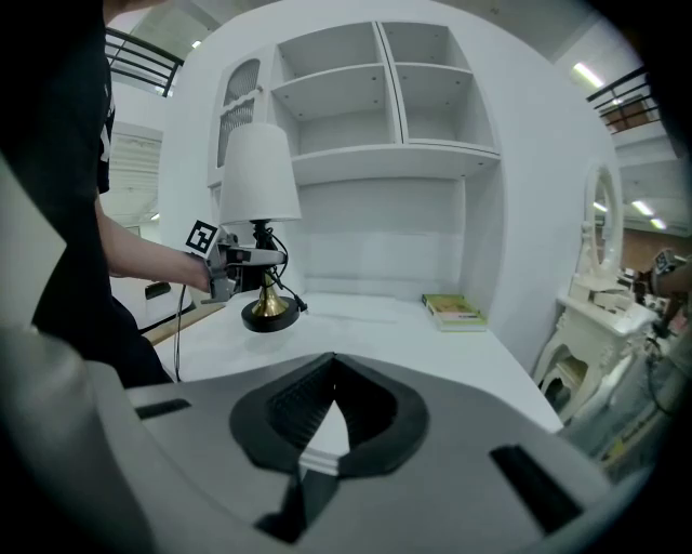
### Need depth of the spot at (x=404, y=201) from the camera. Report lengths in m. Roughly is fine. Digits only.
0.61

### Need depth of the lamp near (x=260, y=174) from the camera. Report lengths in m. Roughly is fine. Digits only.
0.22

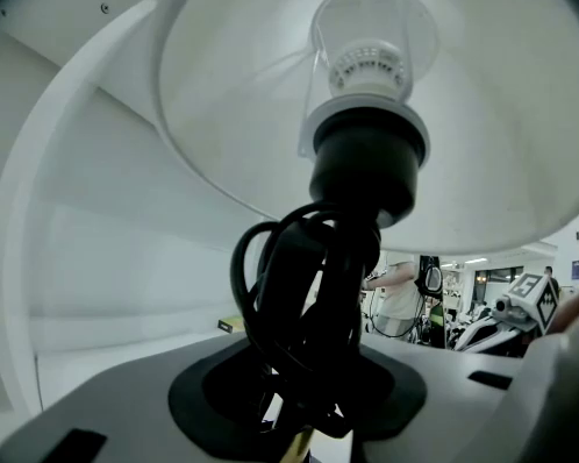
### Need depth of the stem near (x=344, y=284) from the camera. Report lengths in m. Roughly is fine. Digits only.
0.07

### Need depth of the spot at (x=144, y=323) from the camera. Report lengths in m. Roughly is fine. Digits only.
0.32

